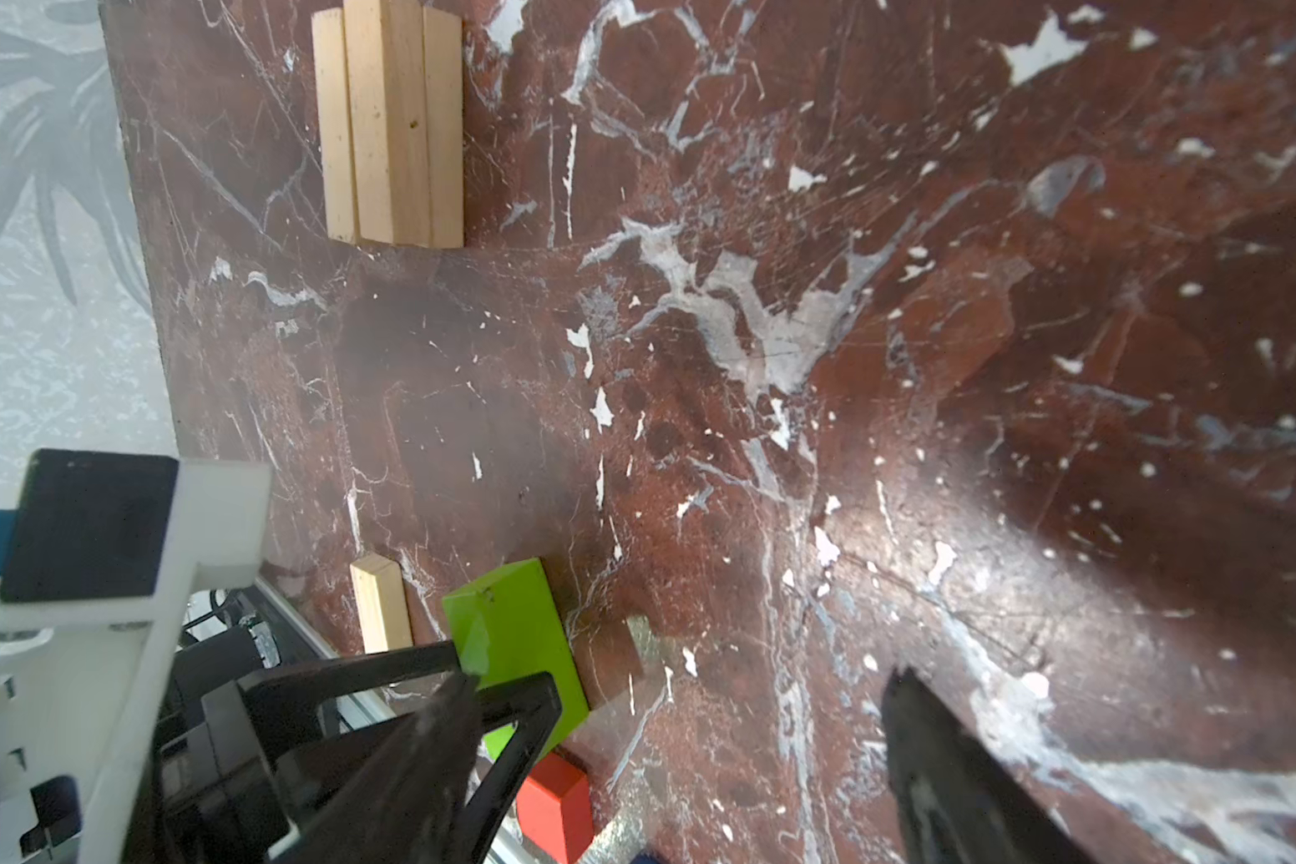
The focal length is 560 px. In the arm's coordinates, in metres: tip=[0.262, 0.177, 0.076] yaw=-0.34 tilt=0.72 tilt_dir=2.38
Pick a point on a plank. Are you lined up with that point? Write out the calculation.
Plank: at (381, 13)
Going straight down, the gripper lands at: (831, 541)
Error right in the image ≈ -0.143 m
Error up in the image ≈ 0.139 m
Image right, in the arm's axes = (cos(yaw), sin(yaw)) = (cos(-0.34), sin(-0.34)) = (0.943, -0.333)
Image up, in the arm's axes = (-sin(yaw), cos(yaw)) = (0.333, 0.943)
Move = error right × image right + error up × image up = -0.143 × (0.943, -0.333) + 0.139 × (0.333, 0.943) = (-0.089, 0.179) m
Target = tip + move = (0.262, 0.177) + (-0.089, 0.179) = (0.173, 0.356) m
Length of the move = √((-0.089)² + 0.179²) = 0.200 m
Lined up (within 0.02 m)? 0.200 ≥ 0.02, so no
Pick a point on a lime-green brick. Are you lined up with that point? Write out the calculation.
Lime-green brick: at (508, 636)
Going straight down, the gripper lands at: (831, 541)
Error right in the image ≈ -0.115 m
Error up in the image ≈ -0.064 m
Image right, in the arm's axes = (cos(yaw), sin(yaw)) = (cos(-0.34), sin(-0.34)) = (0.943, -0.333)
Image up, in the arm's axes = (-sin(yaw), cos(yaw)) = (0.333, 0.943)
Move = error right × image right + error up × image up = -0.115 × (0.943, -0.333) + (-0.064) × (0.333, 0.943) = (-0.130, -0.022) m
Target = tip + move = (0.262, 0.177) + (-0.130, -0.022) = (0.132, 0.155) m
Length of the move = √((-0.130)² + (-0.022)²) = 0.132 m
Lined up (within 0.02 m)? 0.132 ≥ 0.02, so no
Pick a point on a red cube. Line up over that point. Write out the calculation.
Red cube: at (554, 796)
Going straight down, the gripper lands at: (831, 541)
Error right in the image ≈ -0.100 m
Error up in the image ≈ -0.127 m
Image right, in the arm's axes = (cos(yaw), sin(yaw)) = (cos(-0.34), sin(-0.34)) = (0.943, -0.333)
Image up, in the arm's axes = (-sin(yaw), cos(yaw)) = (0.333, 0.943)
Move = error right × image right + error up × image up = -0.100 × (0.943, -0.333) + (-0.127) × (0.333, 0.943) = (-0.137, -0.086) m
Target = tip + move = (0.262, 0.177) + (-0.137, -0.086) = (0.125, 0.091) m
Length of the move = √((-0.137)² + (-0.086)²) = 0.162 m
Already lined up (within 0.02 m)? 0.162 ≥ 0.02, so no
